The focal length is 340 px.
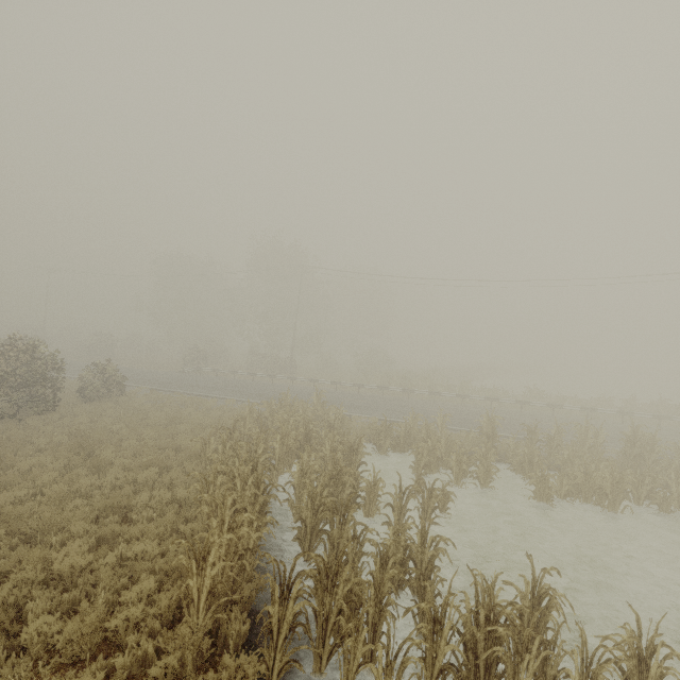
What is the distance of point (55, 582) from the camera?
611 cm

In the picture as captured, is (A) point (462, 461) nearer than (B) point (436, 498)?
No

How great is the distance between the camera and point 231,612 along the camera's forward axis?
5.54m

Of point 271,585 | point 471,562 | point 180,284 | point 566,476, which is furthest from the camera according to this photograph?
point 180,284

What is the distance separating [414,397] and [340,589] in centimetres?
2399

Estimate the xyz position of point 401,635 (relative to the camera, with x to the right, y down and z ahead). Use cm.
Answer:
(108, 521, 598)

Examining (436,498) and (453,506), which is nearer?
(436,498)

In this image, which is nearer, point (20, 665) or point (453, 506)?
point (20, 665)

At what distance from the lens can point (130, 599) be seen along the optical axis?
18.2ft

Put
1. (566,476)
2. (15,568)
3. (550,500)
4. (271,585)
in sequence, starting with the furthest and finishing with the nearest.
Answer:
(566,476) > (550,500) > (15,568) > (271,585)

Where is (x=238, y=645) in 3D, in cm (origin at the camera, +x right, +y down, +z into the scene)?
(-156, 470, 523)

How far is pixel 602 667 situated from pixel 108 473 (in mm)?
12055

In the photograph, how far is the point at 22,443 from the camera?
1192 centimetres

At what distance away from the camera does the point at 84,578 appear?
6.12 meters

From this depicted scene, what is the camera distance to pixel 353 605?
5.54 meters

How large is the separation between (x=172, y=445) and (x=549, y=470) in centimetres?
1516

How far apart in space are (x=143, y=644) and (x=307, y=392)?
21.1 metres
